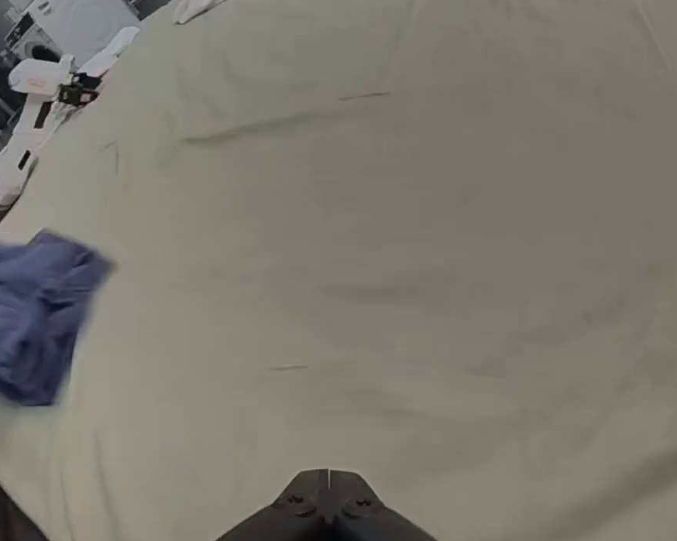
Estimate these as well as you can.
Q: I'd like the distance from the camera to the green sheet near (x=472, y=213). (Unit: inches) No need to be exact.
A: Around 8 inches
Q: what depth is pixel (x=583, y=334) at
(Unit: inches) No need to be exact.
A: Around 6 inches
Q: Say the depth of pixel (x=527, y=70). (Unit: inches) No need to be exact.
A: Around 10 inches
